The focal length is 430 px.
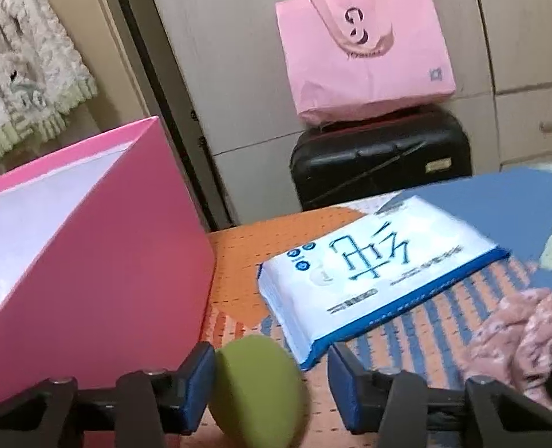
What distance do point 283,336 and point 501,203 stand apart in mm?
174

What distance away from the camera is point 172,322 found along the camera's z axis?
0.20 metres

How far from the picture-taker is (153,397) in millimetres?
89

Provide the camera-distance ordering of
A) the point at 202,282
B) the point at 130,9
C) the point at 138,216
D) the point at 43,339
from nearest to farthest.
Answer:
the point at 43,339 → the point at 138,216 → the point at 202,282 → the point at 130,9

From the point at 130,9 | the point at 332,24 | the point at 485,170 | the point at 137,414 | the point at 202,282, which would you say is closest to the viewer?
the point at 137,414

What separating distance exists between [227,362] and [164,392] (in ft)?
0.17

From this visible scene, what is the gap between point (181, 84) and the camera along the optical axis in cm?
104.0

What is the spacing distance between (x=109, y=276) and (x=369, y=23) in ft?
2.48

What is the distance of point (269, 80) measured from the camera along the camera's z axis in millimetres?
909

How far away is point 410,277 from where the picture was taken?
206 mm

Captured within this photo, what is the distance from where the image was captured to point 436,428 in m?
0.09

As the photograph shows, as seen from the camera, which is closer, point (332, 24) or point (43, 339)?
point (43, 339)

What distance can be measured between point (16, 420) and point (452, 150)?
780mm

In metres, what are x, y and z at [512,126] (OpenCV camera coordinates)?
(0.581, -0.248, 0.920)

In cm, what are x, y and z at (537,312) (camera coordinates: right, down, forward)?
(8.9, 2.9, 12.3)

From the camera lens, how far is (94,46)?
983mm

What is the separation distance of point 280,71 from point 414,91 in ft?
0.99

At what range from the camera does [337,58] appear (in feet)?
2.51

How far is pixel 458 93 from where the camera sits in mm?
894

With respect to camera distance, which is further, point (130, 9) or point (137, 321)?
point (130, 9)

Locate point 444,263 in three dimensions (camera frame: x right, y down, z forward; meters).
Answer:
(0.087, 0.019, 0.209)

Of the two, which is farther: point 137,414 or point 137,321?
point 137,321

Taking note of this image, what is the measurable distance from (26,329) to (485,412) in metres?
0.12
